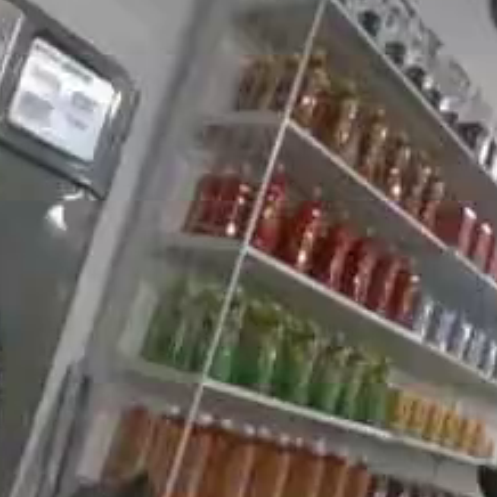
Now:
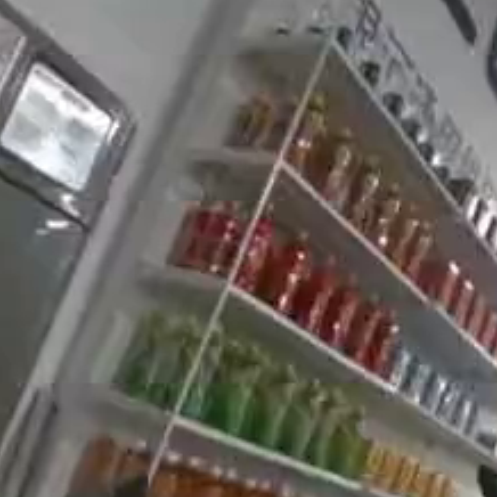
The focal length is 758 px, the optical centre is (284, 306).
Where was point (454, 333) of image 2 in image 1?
[476, 279]
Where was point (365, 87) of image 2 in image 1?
[366, 38]
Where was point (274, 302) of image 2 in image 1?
[293, 260]
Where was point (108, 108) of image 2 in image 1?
[110, 78]
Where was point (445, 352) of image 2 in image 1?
[468, 298]
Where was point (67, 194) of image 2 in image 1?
[78, 165]
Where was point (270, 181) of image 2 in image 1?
[278, 141]
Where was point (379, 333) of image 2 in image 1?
[400, 284]
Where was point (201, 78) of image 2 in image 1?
[202, 44]
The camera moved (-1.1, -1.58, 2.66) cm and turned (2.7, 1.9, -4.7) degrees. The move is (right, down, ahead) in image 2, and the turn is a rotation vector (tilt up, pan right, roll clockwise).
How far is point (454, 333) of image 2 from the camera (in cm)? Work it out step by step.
Same point in image 1: (476, 279)
Lens distortion: small
With the camera's turn undone = (476, 279) rotated by (-2.7, -1.9, 4.7) degrees = (450, 329)
Shift in x = 450 - 454 = -4 px, too small to triangulate
Estimated depth ≈ 270.2 cm
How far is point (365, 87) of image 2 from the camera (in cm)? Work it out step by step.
Same point in image 1: (366, 38)
Lens distortion: small
With the camera's turn undone = (366, 38) rotated by (-2.7, -1.9, 4.7) degrees = (359, 85)
Shift in x = 359 - 365 = -6 px, too small to triangulate
Estimated depth ≈ 191.7 cm
